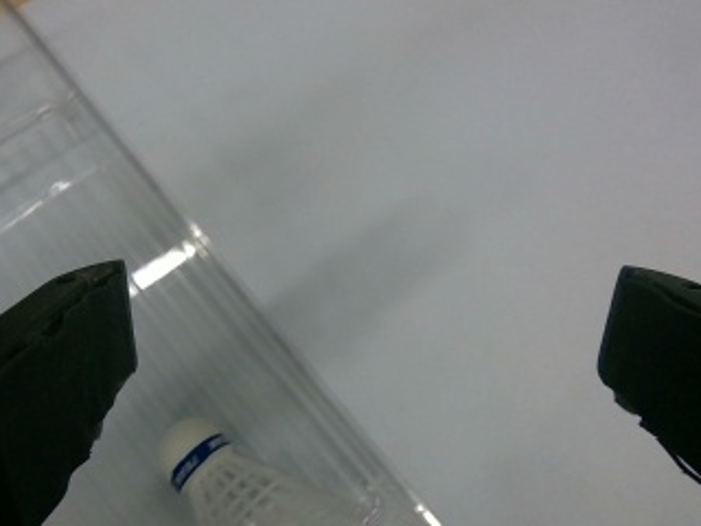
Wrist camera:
> Determine whether the point at 217,371 is positioned farther from the camera than the point at 253,23.
A: No B: Yes
A: No
> What's the 3D distance the point at 217,371 to the point at 136,239?
A: 7cm B: 12cm
A: 7cm
> Let me check the distance from the point at 200,60 to the point at 253,23.
A: 4cm B: 1cm C: 2cm
A: 4cm
> I want to know how far the point at 200,60 is from the camera.
A: 25cm B: 52cm
A: 25cm
> Guess how far the point at 165,290 is from the lens.
A: 21cm B: 11cm C: 6cm
A: 21cm
> Checking: how far is the point at 631,393 from my camera right now?
A: 5cm B: 8cm
B: 8cm
> How long would a straight line from the point at 631,393 to the point at 288,207 be?
A: 18cm B: 31cm C: 54cm
A: 18cm
